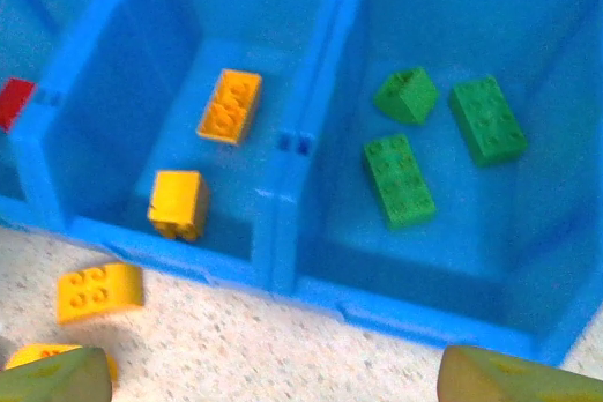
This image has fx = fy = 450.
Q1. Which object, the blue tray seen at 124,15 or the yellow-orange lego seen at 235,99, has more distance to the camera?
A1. the yellow-orange lego

